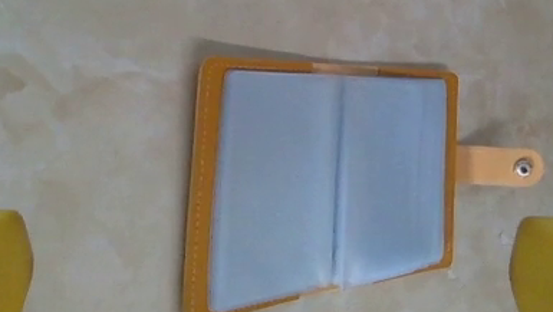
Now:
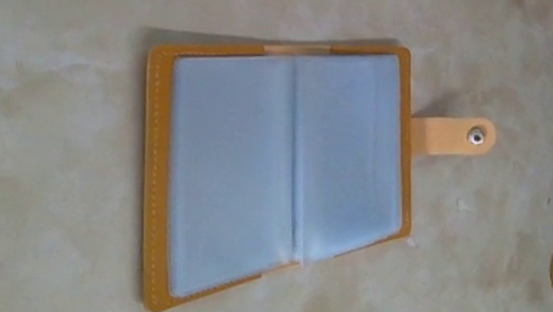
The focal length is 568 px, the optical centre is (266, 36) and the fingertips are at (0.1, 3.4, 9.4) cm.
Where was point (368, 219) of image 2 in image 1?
[409, 246]
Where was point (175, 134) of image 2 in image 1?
[223, 147]
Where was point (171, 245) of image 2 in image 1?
[212, 259]
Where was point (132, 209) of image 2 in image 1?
[176, 219]
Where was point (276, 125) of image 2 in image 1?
[321, 144]
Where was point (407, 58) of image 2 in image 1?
[454, 83]
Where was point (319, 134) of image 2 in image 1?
[363, 156]
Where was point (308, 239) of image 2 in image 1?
[348, 263]
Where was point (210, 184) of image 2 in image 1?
[253, 200]
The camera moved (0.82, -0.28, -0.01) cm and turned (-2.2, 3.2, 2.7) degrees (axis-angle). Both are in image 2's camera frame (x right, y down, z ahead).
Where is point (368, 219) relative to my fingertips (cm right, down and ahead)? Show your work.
Same point in image 1: (409, 246)
Lens distortion: small, but there's too little parallax to triangulate reliably
Estimated depth ≈ 28.7 cm
Right of the camera = (x - centre x) × depth / focal length = (368 - 266) × 28.7 / 568 = 5.2 cm
Down from the camera = (y - centre y) × depth / focal length = (219 - 36) × 28.7 / 568 = 9.2 cm
Offset = (right, down, depth) - fingertips = (5.2, 9.2, 28.7) - (0.1, 3.4, 9.4) = (5.1, 5.8, 19.3) cm
Between the fingers? no
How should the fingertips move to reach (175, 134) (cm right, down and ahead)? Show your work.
Same point in image 1: (223, 147)
Lens distortion: small
Without the rotation = (223, 147) rotated by (2.2, -3.2, -2.7) degrees = (196, 128)
Shift in x = 196 - 175 = 21 px
Pixels from centre = 196 - 266 = -70 px
Depth = (focal length × move right - pixels from centre × move ahead) / shift = (568 × 0.82 - (-70) × (-0.01)) / 21 = (465.76 - 0.7) / 21 = 465.06 / 21 = 22.1 cm
Right of the camera = (x - centre x) × depth / focal length = (175 - 266) × 22.1 / 568 = -3.5 cm
Down from the camera = (y - centre y) × depth / focal length = (134 - 36) × 22.1 / 568 = 3.8 cm
Offset = (right, down, depth) - fingertips = (-3.5, 3.8, 22.1) - (0.1, 3.4, 9.4) = (-3.6, 0.4, 12.7) cm
Between the fingers? no
